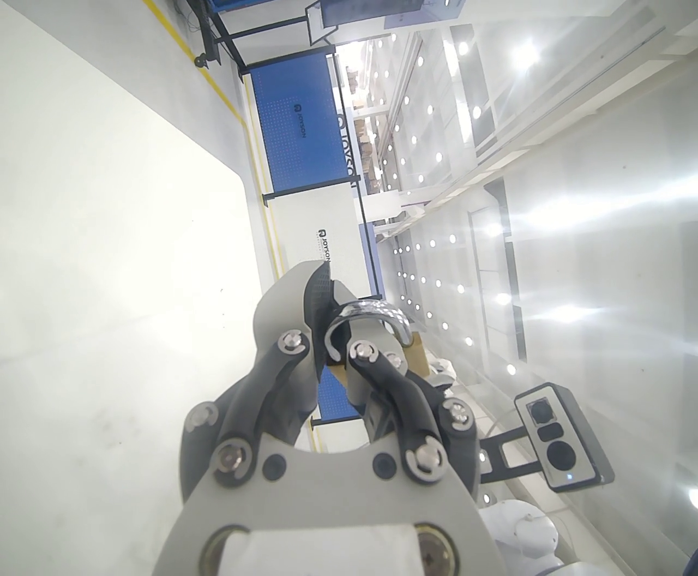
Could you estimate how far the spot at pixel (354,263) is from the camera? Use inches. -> Looks like 123.0 inches.
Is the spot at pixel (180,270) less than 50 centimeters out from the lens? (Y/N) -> Y
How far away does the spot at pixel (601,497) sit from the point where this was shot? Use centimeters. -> That's 323.1 centimeters.
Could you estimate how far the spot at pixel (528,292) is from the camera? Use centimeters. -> I'd say 393.9 centimeters.
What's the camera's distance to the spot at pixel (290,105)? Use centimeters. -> About 271.4 centimeters from the camera.
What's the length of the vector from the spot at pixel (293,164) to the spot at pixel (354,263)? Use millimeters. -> Close to 1296 millimeters.
